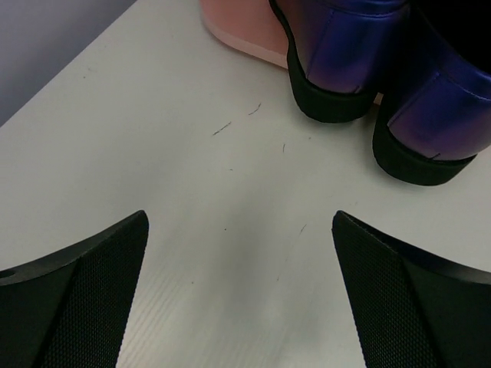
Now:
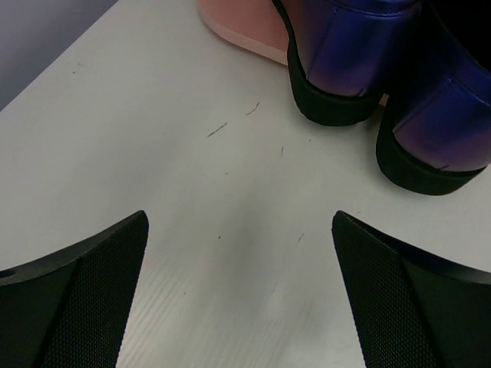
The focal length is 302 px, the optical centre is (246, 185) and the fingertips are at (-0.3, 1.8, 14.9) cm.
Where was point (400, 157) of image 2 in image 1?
[395, 149]
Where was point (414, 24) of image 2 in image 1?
[404, 25]
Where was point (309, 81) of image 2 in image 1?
[308, 80]
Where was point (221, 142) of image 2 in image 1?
[225, 140]
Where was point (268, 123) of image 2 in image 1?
[269, 122]
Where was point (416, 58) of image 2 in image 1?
[407, 56]
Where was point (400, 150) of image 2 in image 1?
[395, 142]
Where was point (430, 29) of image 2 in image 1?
[419, 29]
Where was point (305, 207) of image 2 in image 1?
[306, 201]
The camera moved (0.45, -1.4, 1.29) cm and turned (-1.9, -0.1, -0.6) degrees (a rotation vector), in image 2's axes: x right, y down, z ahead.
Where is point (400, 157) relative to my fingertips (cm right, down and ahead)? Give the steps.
Match in image 1: (395, 149)
Lens distortion: small
With the camera's turn undone = (395, 149) rotated by (1.9, 0.1, 0.6) degrees = (397, 140)
Disparity in y = 140 - 157 = -17 px
Pixels from centre = 140 - 185 = -45 px
Depth = (focal length × move down - pixels from centre × move ahead) / disparity = (302 × (-1.4) - (-45) × 1.29) / (-17) = (-422.8 - (-58.05)) / (-17) = -364.75 / (-17) = 21.5 cm
Right of the camera = (x - centre x) × depth / focal length = (400 - 246) × 21.5 / 302 = 11.0 cm
Down from the camera = (y - centre y) × depth / focal length = (157 - 185) × 21.5 / 302 = -2.0 cm
From the fingertips = (right, down, depth) - fingertips = (11.0, -2.0, 21.5) - (-0.3, 1.8, 14.9) = (11.3, -3.8, 6.6) cm
Between the fingers? no
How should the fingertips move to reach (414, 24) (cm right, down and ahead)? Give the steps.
Match in image 1: (404, 25)
Lens distortion: small
With the camera's turn undone = (404, 25) rotated by (1.9, 0.1, 0.6) degrees = (409, 13)
Disparity in y = 13 - 24 = -11 px
Pixels from centre = 13 - 185 = -172 px
Depth = (focal length × move down - pixels from centre × move ahead) / disparity = (302 × (-1.4) - (-172) × 1.29) / (-11) = (-422.8 - (-221.88)) / (-11) = -200.92 / (-11) = 18.3 cm
Right of the camera ≈ 10.4 cm
Down from the camera ≈ -9.9 cm
From the fingertips = (right, down, depth) - fingertips = (10.4, -9.9, 18.3) - (-0.3, 1.8, 14.9) = (10.7, -11.7, 3.4) cm
Between the fingers? no
